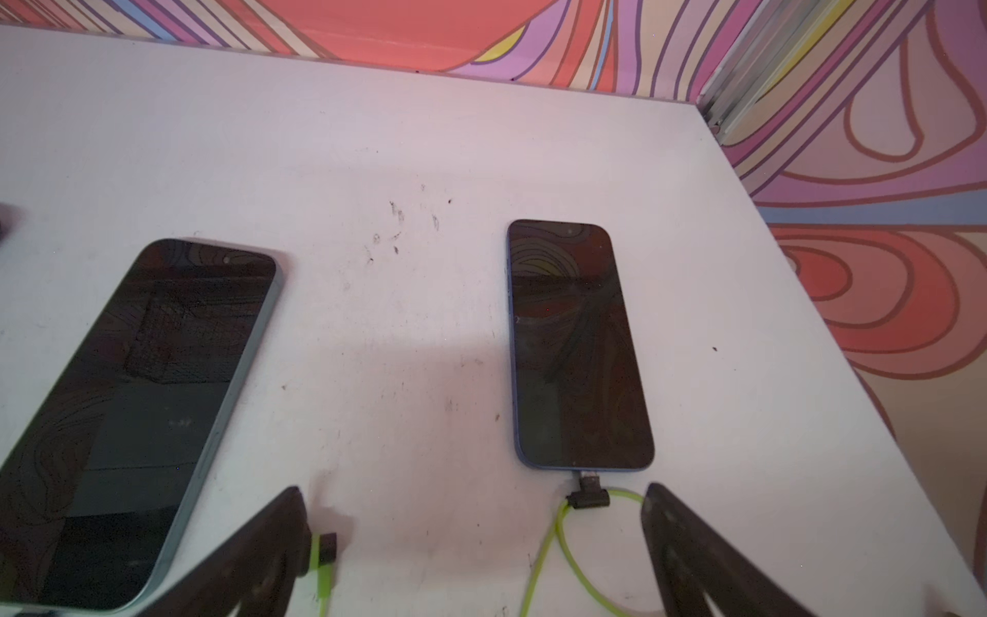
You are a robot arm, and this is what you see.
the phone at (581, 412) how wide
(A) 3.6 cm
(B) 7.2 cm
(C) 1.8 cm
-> (B) 7.2 cm
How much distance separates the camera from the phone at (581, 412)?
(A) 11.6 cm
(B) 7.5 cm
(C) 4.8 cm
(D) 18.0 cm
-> (D) 18.0 cm
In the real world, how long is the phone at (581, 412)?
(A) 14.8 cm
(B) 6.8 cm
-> (A) 14.8 cm
